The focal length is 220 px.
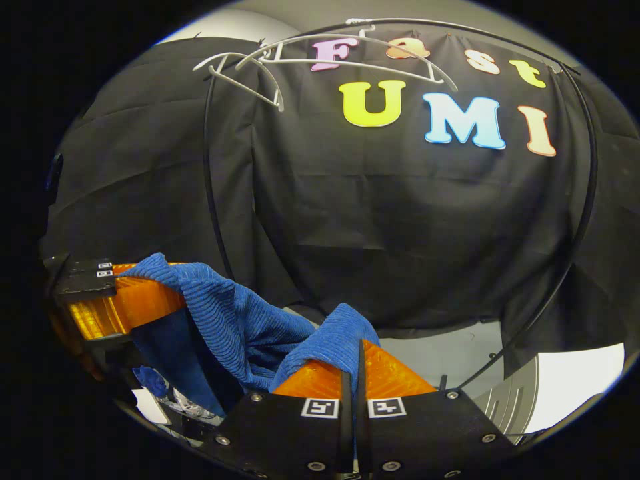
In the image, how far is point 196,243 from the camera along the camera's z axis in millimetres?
895

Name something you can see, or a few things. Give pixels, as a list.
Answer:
- bare hangers (325, 63)

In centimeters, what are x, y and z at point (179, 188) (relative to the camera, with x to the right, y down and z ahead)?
(-63.0, -25.5, 76.9)

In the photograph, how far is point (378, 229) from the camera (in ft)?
2.833

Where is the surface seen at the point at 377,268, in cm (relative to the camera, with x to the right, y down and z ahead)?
(25.4, 14.3, 91.6)

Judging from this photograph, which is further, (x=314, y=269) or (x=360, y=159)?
(x=314, y=269)

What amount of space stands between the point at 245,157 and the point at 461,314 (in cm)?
145.1

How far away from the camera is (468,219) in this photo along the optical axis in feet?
2.276

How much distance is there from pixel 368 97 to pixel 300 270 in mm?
1011

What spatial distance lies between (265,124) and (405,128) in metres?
0.688

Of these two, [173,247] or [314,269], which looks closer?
[173,247]

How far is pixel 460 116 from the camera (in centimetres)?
59.9

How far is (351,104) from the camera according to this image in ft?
2.550

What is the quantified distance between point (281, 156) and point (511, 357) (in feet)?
5.493

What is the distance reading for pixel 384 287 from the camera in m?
0.933

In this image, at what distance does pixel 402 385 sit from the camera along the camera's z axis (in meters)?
0.074

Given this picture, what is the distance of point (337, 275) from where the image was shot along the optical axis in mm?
1006

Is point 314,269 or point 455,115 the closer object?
point 455,115
